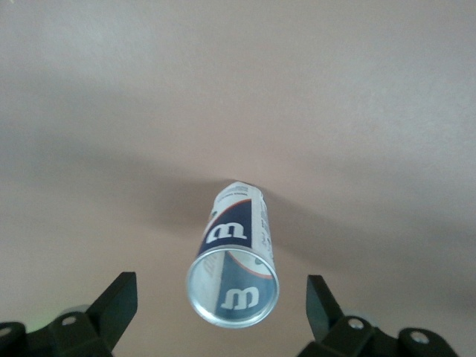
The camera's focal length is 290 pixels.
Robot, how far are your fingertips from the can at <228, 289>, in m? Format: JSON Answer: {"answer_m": 0.098}
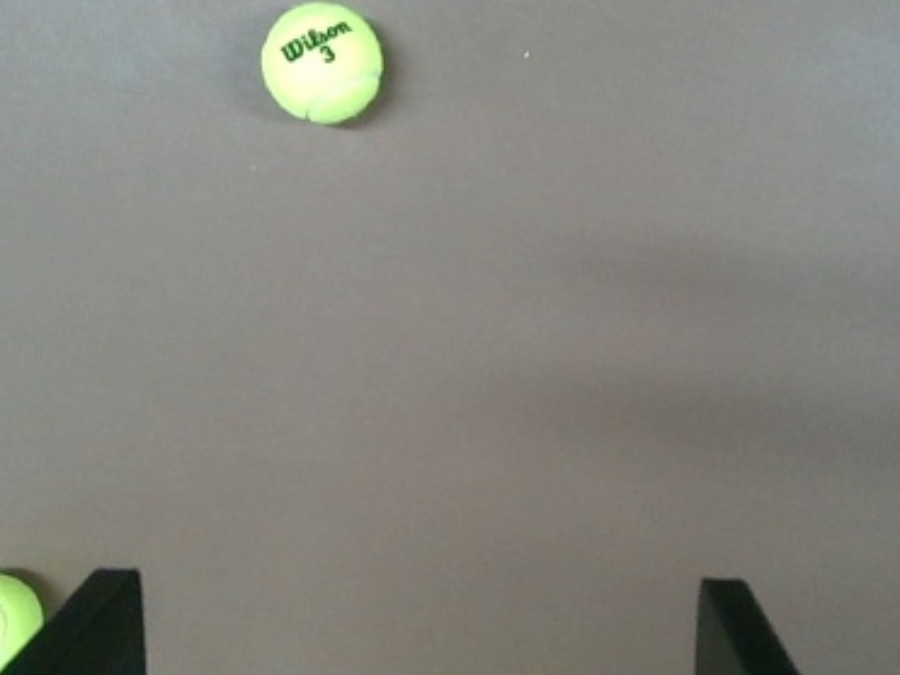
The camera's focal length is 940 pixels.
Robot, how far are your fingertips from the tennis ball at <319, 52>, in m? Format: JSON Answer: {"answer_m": 0.406}
